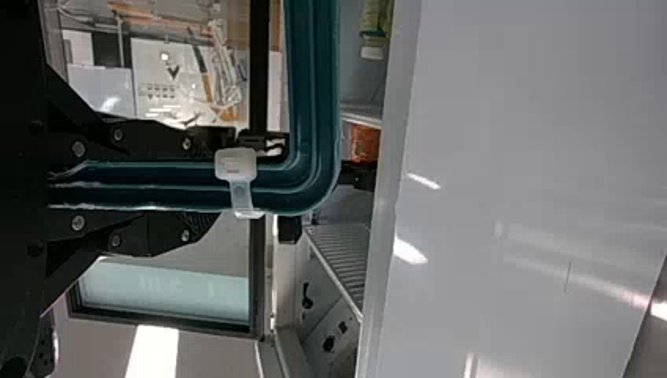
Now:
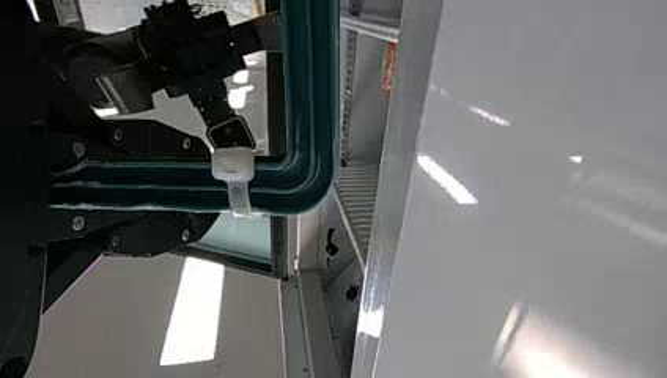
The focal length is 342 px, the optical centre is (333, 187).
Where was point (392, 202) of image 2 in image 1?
[385, 223]
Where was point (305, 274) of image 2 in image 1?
[282, 332]
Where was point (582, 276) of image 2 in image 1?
[505, 270]
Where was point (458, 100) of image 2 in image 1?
[420, 158]
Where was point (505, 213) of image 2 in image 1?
[453, 226]
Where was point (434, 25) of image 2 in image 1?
[406, 121]
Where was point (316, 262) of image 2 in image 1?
[292, 319]
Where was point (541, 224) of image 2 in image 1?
[474, 233]
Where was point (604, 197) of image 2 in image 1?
[507, 214]
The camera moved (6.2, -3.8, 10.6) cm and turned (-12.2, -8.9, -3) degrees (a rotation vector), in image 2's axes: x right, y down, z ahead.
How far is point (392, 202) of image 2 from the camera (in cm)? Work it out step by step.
Match in image 1: (385, 223)
Lens distortion: small
Corrected for the turn = (385, 223) rotated by (12.2, 8.9, 3) degrees = (441, 154)
Disparity in x = 441 - 392 = 49 px
Pixels from centre = 441 - 333 = 108 px
Depth = (focal length * move right - pixels from centre * move ahead) / disparity = (342 * 6.2 - 108 * 10.6) / 49 = (2120.4 - 1144.8) / 49 = 975.6 / 49 = 19.9 cm
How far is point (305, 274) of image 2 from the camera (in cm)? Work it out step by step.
Match in image 1: (282, 332)
Lens distortion: small
Corrected for the turn = (282, 332) rotated by (12.2, 8.9, 3) degrees = (332, 250)
Disparity in x = 332 - 305 = 27 px
Pixels from centre = 332 - 333 = -1 px
Depth = (focal length * move right - pixels from centre * move ahead) / disparity = (342 * 6.2 - (-1) * 10.6) / 27 = (2120.4 - (-10.6)) / 27 = 2131 / 27 = 78.9 cm
